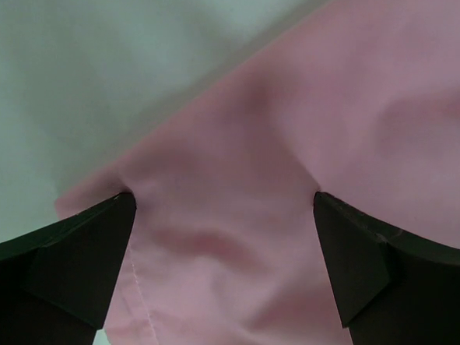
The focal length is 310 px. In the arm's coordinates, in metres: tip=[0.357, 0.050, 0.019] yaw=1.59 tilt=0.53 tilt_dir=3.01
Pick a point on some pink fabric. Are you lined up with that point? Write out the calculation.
Pink fabric: at (358, 107)
Spot straight below the gripper: (221, 197)
Gap right in the image ≈ 0.062 m
Gap up in the image ≈ 0.044 m
Image right, in the arm's axes = (cos(yaw), sin(yaw)) = (cos(1.59), sin(1.59)) = (-0.019, 1.000)
Image up, in the arm's axes = (-sin(yaw), cos(yaw)) = (-1.000, -0.019)
Move = gap right * image right + gap up * image up = 0.062 * (-0.019, 1.000) + 0.044 * (-1.000, -0.019) = (-0.045, 0.061) m
Target = tip + move = (0.357, 0.050) + (-0.045, 0.061) = (0.312, 0.111) m
Length of the move = sqrt((-0.045)^2 + 0.061^2) = 0.076 m
Lined up (within 0.02 m)? 0.076 >= 0.02, so no
